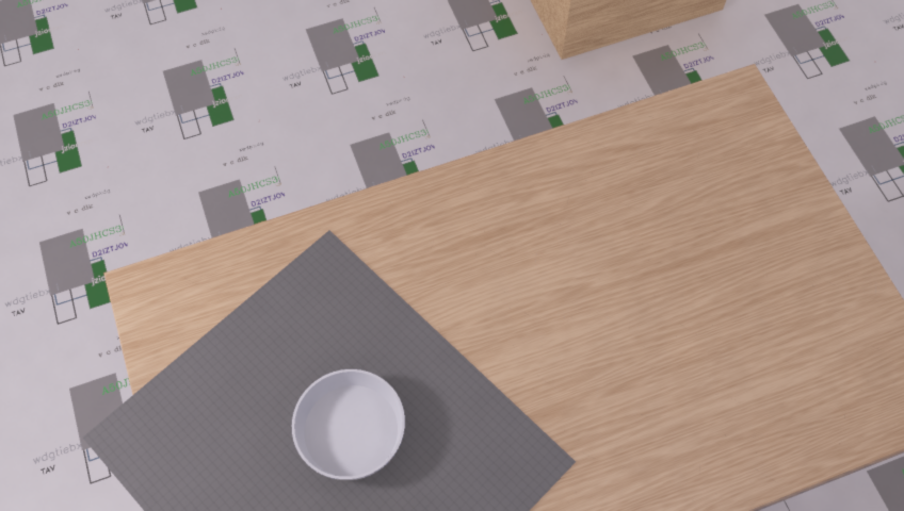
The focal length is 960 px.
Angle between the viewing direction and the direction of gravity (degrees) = 26
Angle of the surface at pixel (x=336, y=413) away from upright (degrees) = 90
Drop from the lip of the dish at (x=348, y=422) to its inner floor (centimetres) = 3.0
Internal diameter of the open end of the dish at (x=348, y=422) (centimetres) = 11.9
